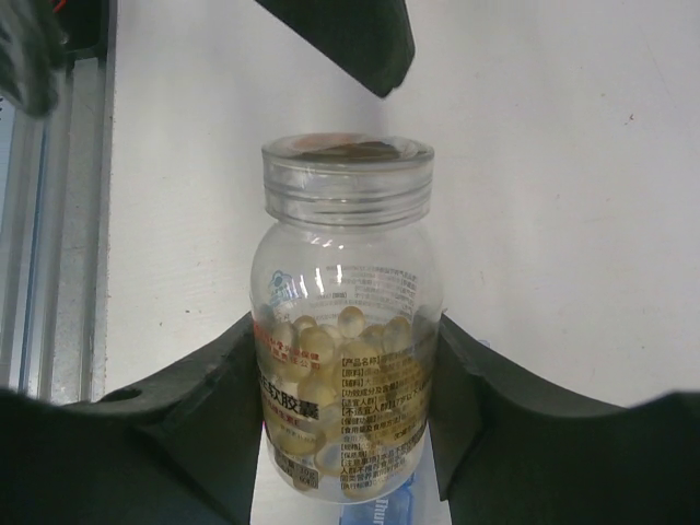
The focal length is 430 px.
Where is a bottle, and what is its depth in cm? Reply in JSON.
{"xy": [346, 289], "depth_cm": 9.3}
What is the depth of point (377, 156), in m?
0.087
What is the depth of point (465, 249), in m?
0.300
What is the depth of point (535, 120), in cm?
32.7
